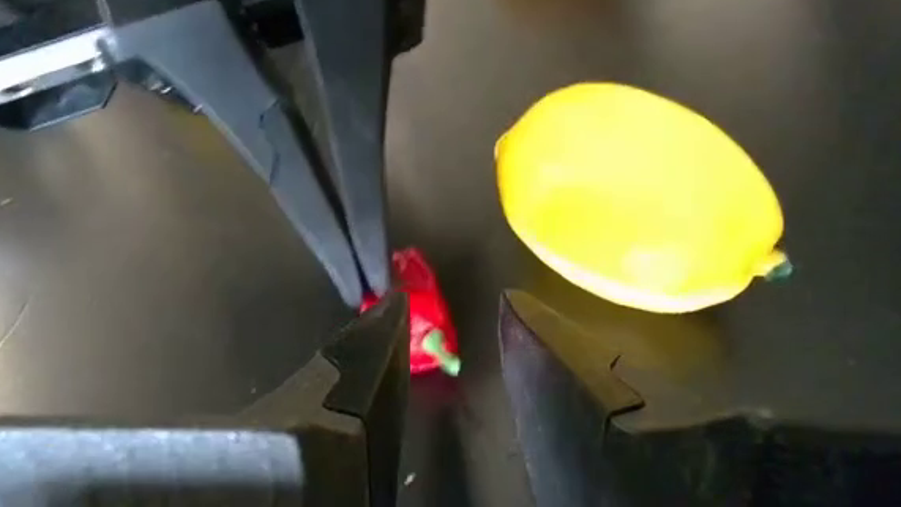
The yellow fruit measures 0.062 m across.
